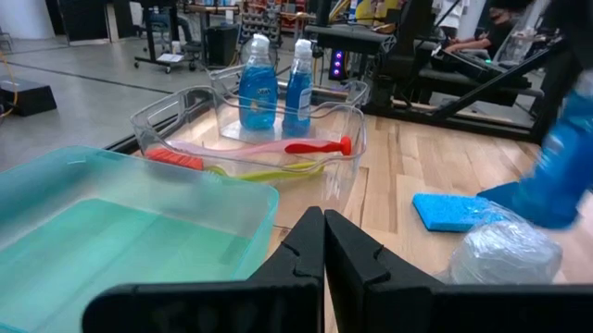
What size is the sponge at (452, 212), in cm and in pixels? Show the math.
Real size ≈ 8.0 cm
Opposite edges: (418, 211), (482, 214)
Apparent size = √((482 - 418)² + (214 - 211)²) = 64 px
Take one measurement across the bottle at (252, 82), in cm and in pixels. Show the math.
Real size ≈ 6.8 cm
Opposite edges: (240, 82), (277, 82)
Apparent size = 277 - 240 = 37 px
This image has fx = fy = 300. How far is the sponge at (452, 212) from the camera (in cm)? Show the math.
Distance = focal length × real size / apparent size = 300 × 8.0 / 64 = 37.5 cm
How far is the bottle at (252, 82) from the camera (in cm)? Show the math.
Distance = focal length × real size / apparent size = 300 × 6.8 / 37 = 55.1 cm
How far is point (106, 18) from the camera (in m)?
3.984
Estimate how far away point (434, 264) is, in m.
0.338
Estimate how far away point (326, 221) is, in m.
0.094
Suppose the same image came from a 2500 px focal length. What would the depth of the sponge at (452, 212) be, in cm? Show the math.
Distance = focal length × real size / apparent size = 2500 × 8.0 / 64 = 312.5 cm
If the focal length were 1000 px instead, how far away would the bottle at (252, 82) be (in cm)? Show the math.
Distance = focal length × real size / apparent size = 1000 × 6.8 / 37 = 183.8 cm
